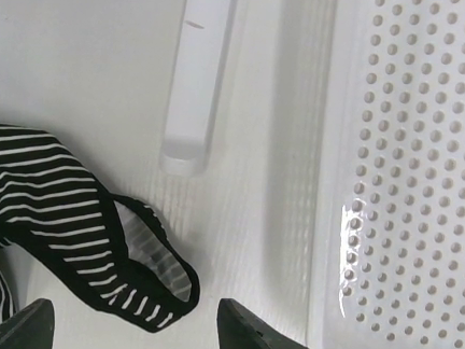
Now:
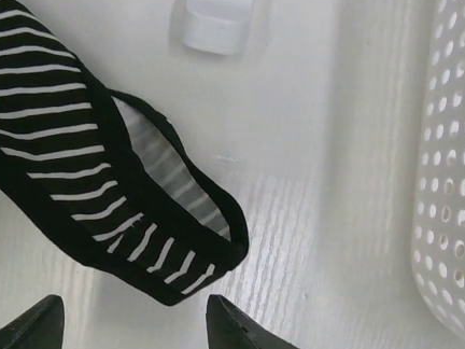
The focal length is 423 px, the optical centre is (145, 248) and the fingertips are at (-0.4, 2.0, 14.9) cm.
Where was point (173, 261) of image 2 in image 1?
[148, 310]
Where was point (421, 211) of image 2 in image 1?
[328, 275]
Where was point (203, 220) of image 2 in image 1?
[175, 279]
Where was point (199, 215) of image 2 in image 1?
[172, 277]
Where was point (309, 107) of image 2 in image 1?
[252, 201]
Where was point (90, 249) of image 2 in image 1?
[100, 302]
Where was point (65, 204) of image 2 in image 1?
[85, 276]
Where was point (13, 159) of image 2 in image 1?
[55, 251]
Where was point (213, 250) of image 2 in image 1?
[171, 304]
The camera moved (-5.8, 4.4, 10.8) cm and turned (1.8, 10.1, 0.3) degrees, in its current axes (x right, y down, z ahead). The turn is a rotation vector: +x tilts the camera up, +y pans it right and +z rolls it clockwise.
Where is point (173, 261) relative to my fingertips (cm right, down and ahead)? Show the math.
Match in image 1: (148, 310)
Lens distortion: small
Corrected for the turn = (148, 310) rotated by (-1.8, -10.1, -0.3) degrees = (73, 325)
Shift in x = 73 − 173 = -100 px
Pixels from centre = 73 − 145 = -72 px
Depth = (focal length × move right − pixels from centre × move ahead) ÷ shift = (423 × (-5.8) − (-72) × 10.8) ÷ (-100) = (-2453.4 − (-777.6)) ÷ (-100) = -1675.8 ÷ (-100) = 16.8 cm
Right of the camera = (x − centre x) × depth ÷ focal length = (173 − 145) × 16.8 ÷ 423 = 1.1 cm
Down from the camera = (y − centre y) × depth ÷ focal length = (261 − 248) × 16.8 ÷ 423 = 0.5 cm
Offset = (right, down, depth) − fingertips = (1.1, 0.5, 16.8) − (-0.4, 2.0, 14.9) = (1.5, -1.5, 1.9) cm
Between the fingers? no
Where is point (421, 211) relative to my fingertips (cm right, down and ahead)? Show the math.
Match in image 1: (328, 275)
Lens distortion: small
Corrected for the turn = (328, 275) rotated by (-1.8, -10.1, -0.3) degrees = (245, 286)
Shift in x = 245 − 421 = -176 px
Pixels from centre = 245 − 145 = 100 px
Depth = (focal length × move right − pixels from centre × move ahead) ÷ shift = (423 × (-5.8) − 100 × 10.8) ÷ (-176) = (-2453.4 − 1080) ÷ (-176) = -3533.4 ÷ (-176) = 20.1 cm
Right of the camera ≈ 13.3 cm
Down from the camera ≈ -1.8 cm
Offset = (right, down, depth) − fingertips = (13.3, -1.8, 20.1) − (-0.4, 2.0, 14.9) = (13.7, -3.8, 5.2) cm
Between the fingers? no
